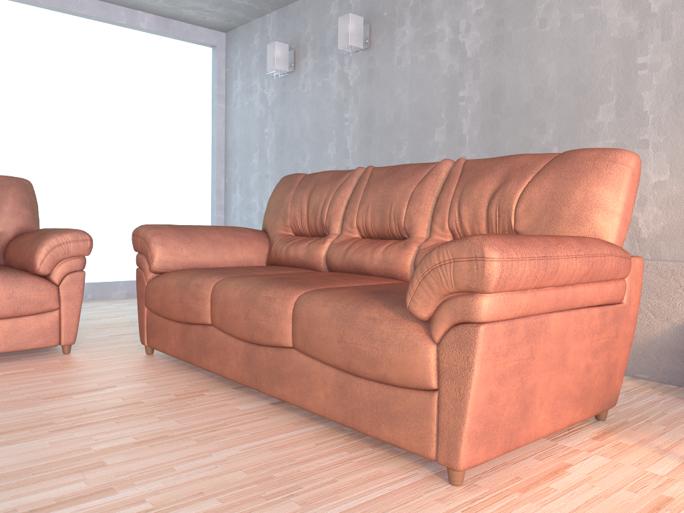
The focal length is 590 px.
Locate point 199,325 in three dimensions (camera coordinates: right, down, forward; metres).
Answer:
(-0.61, 0.29, 2.53)

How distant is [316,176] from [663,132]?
1696 millimetres

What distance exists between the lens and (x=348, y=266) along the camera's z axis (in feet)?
8.69

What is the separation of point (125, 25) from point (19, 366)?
3.43 metres

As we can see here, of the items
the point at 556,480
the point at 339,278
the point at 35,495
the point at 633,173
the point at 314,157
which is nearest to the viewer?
the point at 35,495

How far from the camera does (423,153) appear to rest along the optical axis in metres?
3.83

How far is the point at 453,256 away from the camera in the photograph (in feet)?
4.86

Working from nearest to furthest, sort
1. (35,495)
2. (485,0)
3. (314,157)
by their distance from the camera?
(35,495)
(485,0)
(314,157)

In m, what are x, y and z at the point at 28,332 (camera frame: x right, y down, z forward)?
(-1.49, 0.36, 2.81)

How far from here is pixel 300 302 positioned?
1984 mm

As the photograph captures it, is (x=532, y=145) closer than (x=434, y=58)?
Yes

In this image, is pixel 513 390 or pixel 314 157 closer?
pixel 513 390

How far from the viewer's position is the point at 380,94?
4.11 meters

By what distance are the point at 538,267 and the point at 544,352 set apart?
0.29 meters

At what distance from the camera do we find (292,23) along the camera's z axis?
15.9ft

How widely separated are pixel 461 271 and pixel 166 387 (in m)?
1.46

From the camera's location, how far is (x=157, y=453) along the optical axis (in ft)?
5.64

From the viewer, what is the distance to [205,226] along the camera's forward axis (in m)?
3.16

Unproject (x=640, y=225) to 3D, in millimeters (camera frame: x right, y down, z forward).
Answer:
(1426, -148, 2825)

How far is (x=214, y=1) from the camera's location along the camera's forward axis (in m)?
4.83

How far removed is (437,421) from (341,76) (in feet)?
11.1

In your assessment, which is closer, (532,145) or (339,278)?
(339,278)

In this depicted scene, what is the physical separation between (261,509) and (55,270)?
1.98 meters
